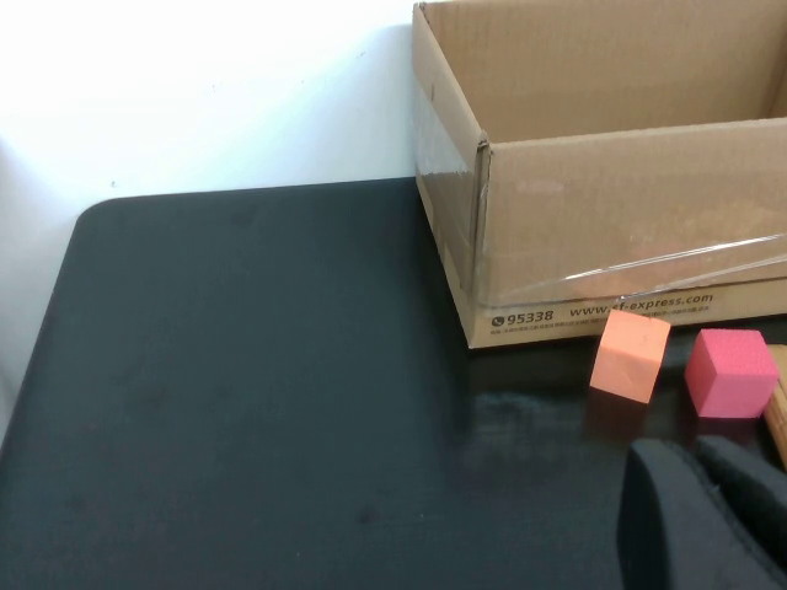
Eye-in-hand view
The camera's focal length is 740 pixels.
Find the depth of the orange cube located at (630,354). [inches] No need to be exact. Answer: It's 17 inches away.
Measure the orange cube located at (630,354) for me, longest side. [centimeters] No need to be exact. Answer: Around 5 centimeters, longest side.
